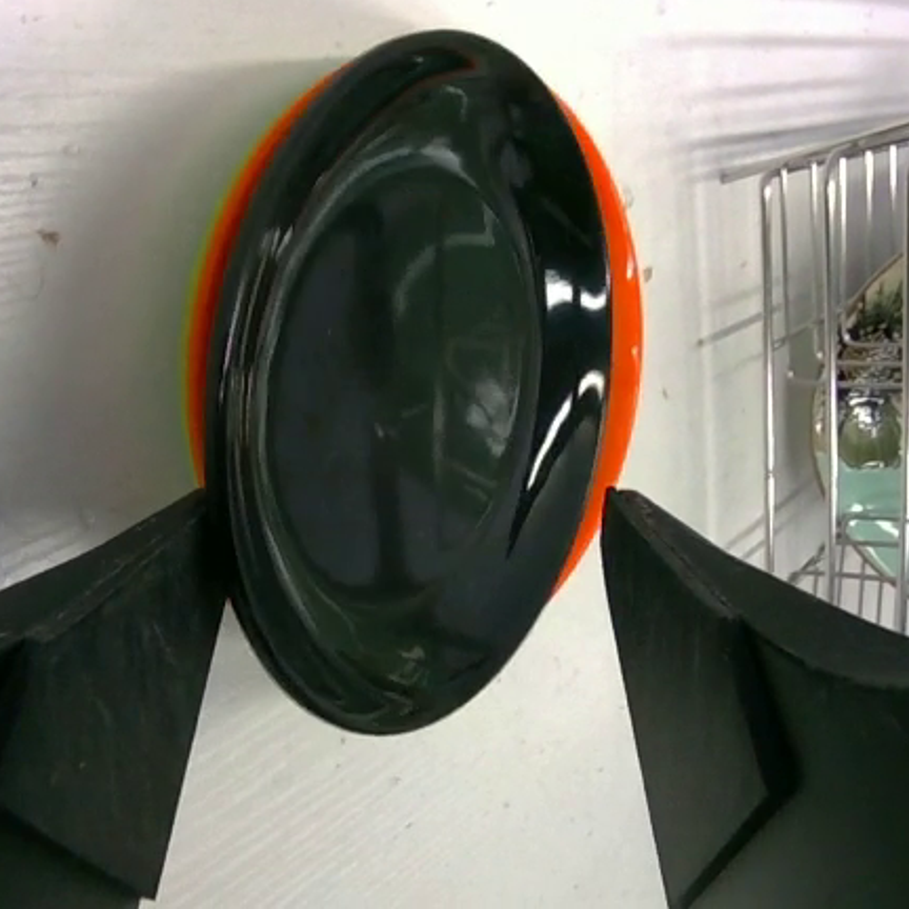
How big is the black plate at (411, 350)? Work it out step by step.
Physical span ≈ 14.8 cm
Opposite edges: (368, 731), (445, 33)
Span in the image = √((445 − 368)² + (731 − 33)²) = 702 px
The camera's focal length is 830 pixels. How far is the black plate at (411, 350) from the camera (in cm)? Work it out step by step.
Depth = focal length × physical span ÷ span in the image = 830 × 14.8 ÷ 702 = 17.5 cm
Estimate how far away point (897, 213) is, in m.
0.439
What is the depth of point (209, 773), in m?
0.190
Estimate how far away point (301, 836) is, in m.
0.213
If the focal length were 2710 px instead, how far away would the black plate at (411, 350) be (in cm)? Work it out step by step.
Depth = focal length × physical span ÷ span in the image = 2710 × 14.8 ÷ 702 = 57.1 cm
